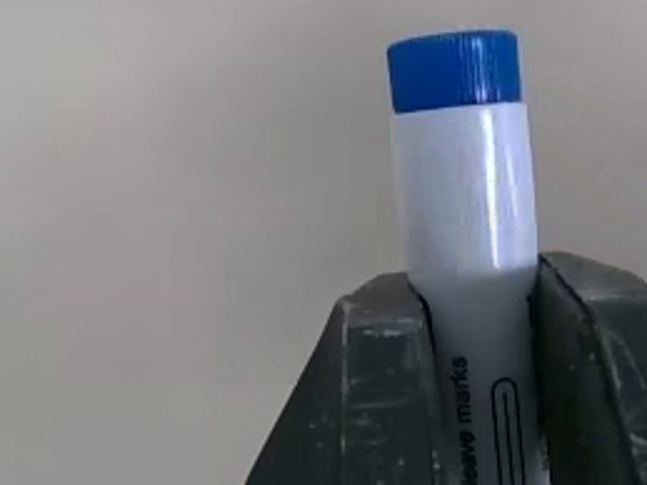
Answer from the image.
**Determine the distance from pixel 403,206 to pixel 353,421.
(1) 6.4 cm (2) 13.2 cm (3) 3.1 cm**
3

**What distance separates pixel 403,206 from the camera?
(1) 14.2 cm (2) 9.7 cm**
2

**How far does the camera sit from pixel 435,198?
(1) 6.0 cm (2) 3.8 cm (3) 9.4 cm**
3

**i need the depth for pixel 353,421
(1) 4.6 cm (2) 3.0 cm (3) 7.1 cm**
3

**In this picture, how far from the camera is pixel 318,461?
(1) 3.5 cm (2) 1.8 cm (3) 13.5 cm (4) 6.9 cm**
4

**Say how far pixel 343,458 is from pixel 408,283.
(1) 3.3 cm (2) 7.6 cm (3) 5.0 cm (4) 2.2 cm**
1

